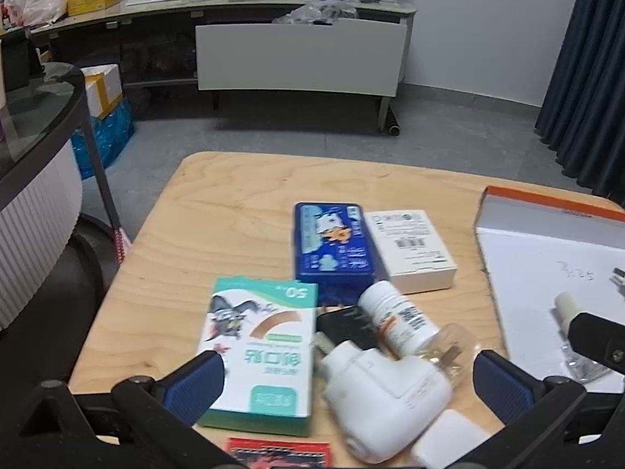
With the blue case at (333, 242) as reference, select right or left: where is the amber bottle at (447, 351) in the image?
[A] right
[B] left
A

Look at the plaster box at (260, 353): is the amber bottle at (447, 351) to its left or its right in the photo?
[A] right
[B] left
A

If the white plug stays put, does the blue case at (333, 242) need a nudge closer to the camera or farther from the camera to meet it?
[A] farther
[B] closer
B

